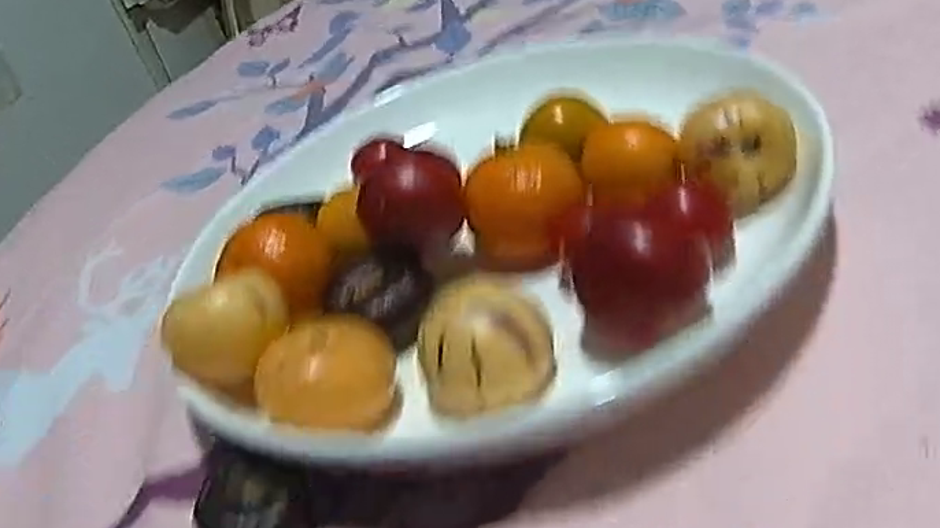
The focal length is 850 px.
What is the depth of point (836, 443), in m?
0.218
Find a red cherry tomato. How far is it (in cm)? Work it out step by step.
Position in the image: (411, 194)
Edges: (357, 194), (464, 202)
Size in pixels = √((464 - 357)² + (202 - 194)²) = 107 px
Real size ≈ 3.7 cm
Depth = focal length × real size / size in pixels = 850 × 3.7 / 107 = 29.4 cm
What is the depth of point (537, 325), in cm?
24.4
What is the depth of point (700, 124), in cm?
28.1
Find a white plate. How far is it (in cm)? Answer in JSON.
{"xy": [465, 107], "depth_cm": 39.8}
